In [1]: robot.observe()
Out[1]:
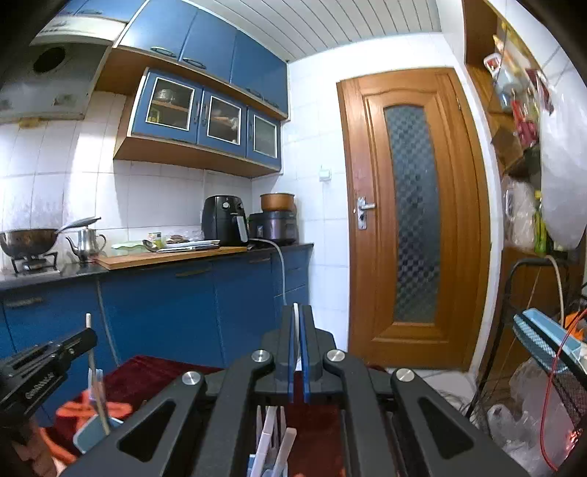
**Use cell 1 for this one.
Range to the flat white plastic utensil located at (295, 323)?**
About 10.8cm.

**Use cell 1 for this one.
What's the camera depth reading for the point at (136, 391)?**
It's about 27.3cm away.

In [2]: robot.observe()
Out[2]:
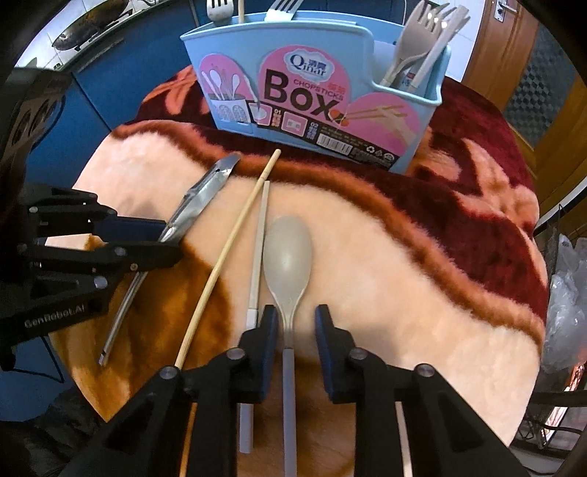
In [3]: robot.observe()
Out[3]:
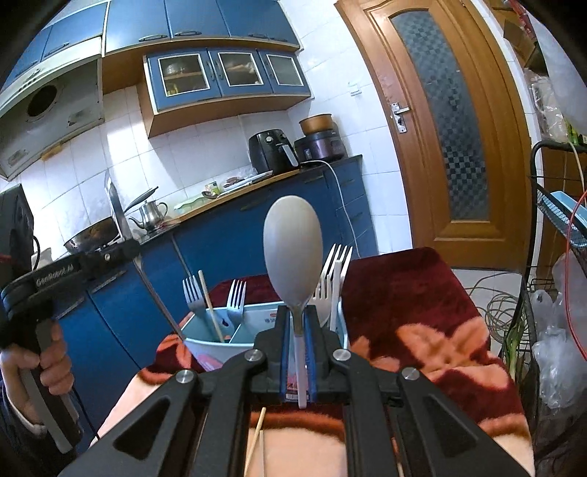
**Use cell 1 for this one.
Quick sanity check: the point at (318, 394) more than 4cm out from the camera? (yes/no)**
Yes

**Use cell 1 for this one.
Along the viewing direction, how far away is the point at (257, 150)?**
That's 131.7cm.

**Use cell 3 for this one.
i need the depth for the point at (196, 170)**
Around 117.7cm.

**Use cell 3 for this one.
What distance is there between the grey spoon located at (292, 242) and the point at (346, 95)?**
Just about 152.6cm.

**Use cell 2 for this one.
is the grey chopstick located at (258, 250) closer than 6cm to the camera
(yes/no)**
No

